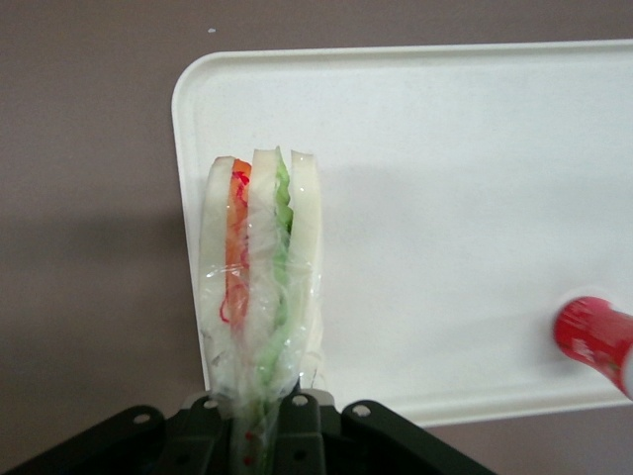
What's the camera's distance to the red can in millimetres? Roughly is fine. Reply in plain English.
It's roughly 278 mm from the lens.

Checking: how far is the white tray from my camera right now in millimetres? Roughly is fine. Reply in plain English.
Approximately 277 mm.

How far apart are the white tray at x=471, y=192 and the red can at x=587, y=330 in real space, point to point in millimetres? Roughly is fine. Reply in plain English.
Best guess: 132 mm.

